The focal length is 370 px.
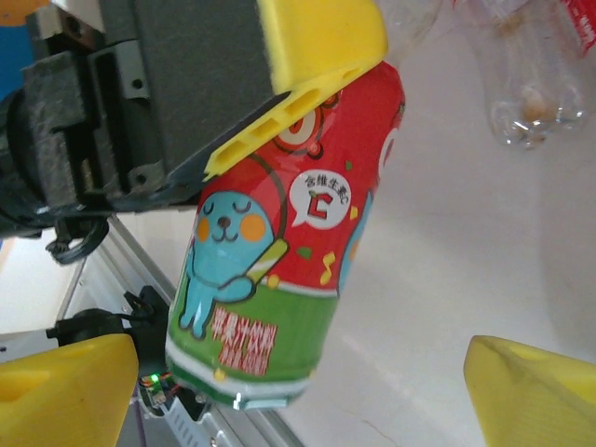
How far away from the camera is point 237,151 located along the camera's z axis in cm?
10.4

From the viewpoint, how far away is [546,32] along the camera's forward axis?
27.2 cm

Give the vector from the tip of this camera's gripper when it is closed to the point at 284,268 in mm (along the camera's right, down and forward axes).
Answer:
(-5, -20, 15)

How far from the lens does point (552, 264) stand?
0.829 ft

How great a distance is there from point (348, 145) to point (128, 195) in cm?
6.4

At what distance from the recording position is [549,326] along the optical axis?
24.9 centimetres

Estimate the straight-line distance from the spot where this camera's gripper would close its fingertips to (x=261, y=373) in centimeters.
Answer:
2.4

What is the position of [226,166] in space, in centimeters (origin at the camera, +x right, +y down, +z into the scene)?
(-2.0, -1.7, 10.7)

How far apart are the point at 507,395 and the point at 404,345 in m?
0.244

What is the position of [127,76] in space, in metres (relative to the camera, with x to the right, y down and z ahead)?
(-0.045, -0.039, 0.097)

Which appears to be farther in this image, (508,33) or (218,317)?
(508,33)

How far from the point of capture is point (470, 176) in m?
0.292

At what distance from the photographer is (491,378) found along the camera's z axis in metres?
0.083

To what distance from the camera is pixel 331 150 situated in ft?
0.349

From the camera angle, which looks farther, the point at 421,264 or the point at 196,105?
the point at 421,264

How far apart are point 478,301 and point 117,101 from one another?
27.4 cm

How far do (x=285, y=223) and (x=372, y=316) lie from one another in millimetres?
245

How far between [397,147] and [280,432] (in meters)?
0.304

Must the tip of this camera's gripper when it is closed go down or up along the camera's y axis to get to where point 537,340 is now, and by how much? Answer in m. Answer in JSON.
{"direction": "down", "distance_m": 0.048}

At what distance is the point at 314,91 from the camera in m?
0.098

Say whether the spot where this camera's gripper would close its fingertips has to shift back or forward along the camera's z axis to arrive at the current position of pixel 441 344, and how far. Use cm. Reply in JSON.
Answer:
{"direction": "forward", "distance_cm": 19.5}

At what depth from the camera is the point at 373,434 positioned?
312mm

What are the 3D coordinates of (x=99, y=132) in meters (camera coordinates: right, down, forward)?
(-0.054, -0.025, 0.100)

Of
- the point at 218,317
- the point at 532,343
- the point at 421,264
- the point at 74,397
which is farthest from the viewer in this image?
the point at 421,264

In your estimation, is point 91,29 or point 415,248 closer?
point 91,29

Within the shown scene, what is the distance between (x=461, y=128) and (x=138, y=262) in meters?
0.480

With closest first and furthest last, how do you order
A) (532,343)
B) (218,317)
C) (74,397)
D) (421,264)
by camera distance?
1. (74,397)
2. (218,317)
3. (532,343)
4. (421,264)
